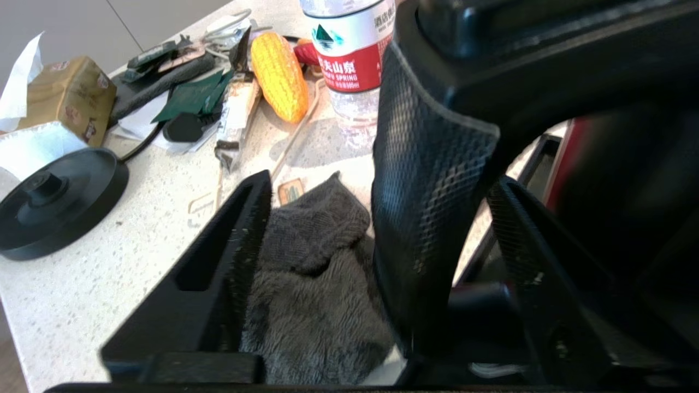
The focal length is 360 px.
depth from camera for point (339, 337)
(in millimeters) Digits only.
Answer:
182
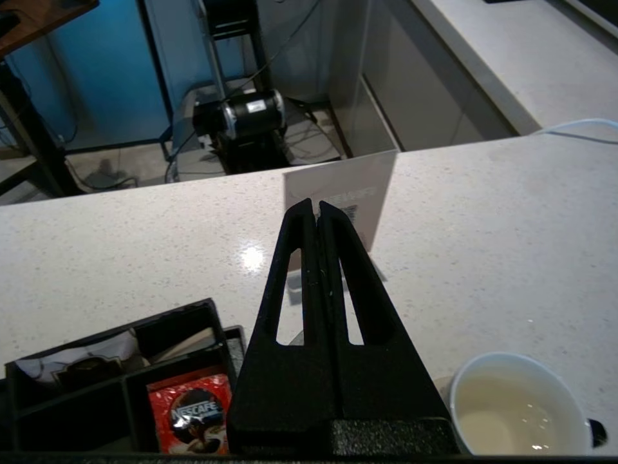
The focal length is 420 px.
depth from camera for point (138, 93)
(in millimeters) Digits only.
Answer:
1679
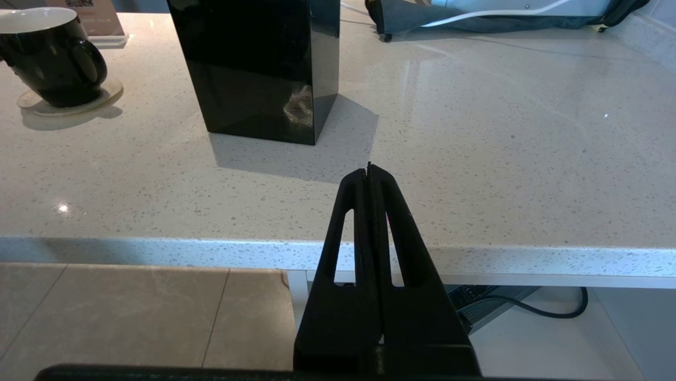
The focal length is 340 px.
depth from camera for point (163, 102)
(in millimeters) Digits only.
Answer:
425
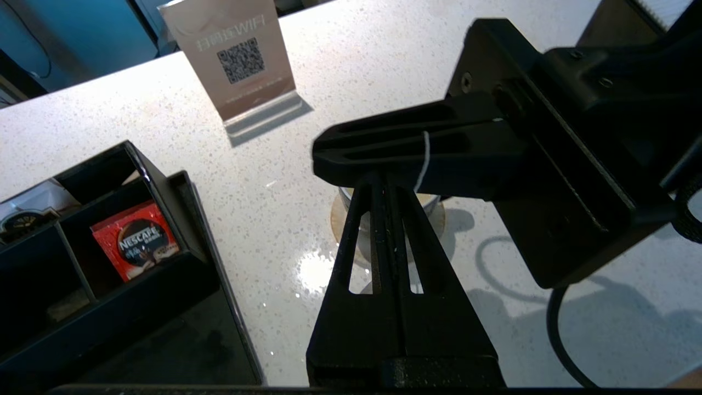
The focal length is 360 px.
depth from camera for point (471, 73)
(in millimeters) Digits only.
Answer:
167
